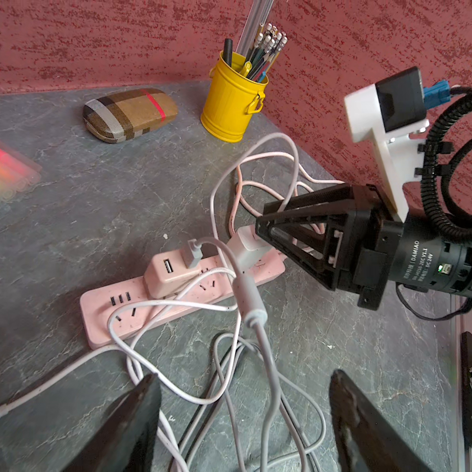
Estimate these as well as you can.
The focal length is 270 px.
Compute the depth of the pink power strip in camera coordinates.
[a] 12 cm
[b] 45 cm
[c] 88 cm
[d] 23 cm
[d]
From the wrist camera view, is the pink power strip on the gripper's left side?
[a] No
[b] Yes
[b]
